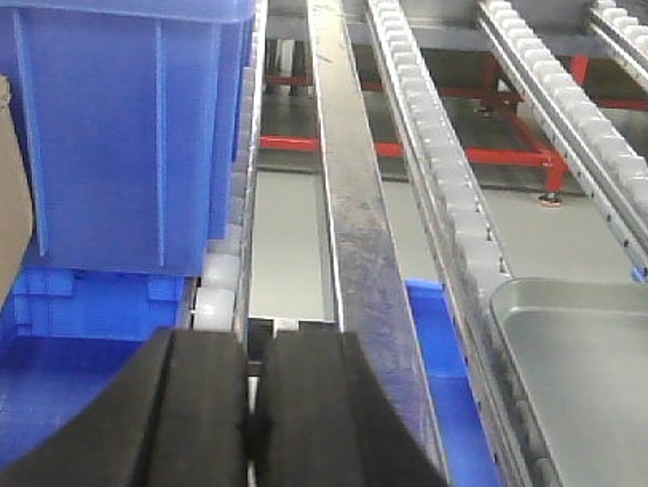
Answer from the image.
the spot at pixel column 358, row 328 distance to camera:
38 cm
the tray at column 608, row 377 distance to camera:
40 cm
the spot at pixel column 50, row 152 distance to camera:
37 cm
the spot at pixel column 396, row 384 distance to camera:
38 cm
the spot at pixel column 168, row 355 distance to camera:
10 cm
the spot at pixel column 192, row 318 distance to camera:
40 cm
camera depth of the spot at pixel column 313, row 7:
98 cm
